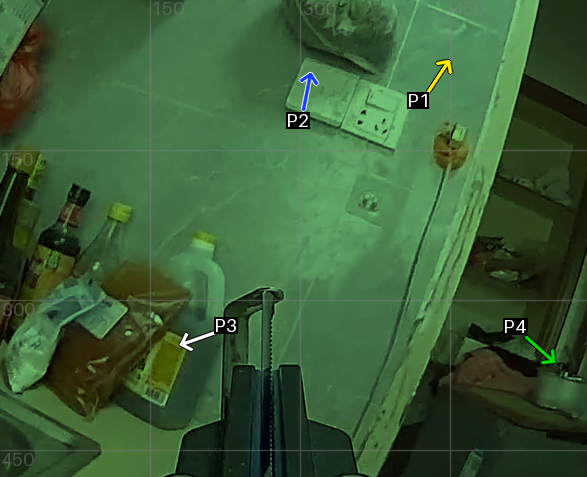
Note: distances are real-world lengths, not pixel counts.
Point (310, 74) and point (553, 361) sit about 166.3 cm from each other.
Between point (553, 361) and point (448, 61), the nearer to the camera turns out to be point (448, 61).
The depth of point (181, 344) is 64.1 cm.
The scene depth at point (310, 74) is 76.4 cm.
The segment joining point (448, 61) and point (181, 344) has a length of 56.5 cm.
